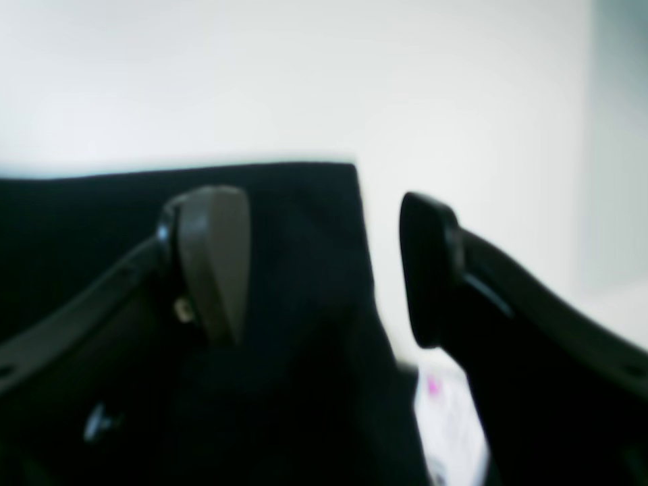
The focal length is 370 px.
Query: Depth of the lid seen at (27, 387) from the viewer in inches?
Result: I can't find the lid in this picture.
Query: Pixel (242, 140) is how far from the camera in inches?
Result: Pixel (242, 140) sits 7.9in from the camera.
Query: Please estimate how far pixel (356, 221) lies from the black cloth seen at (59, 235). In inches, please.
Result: The 3D distance between pixel (356, 221) and the black cloth seen at (59, 235) comes to 5.5in.
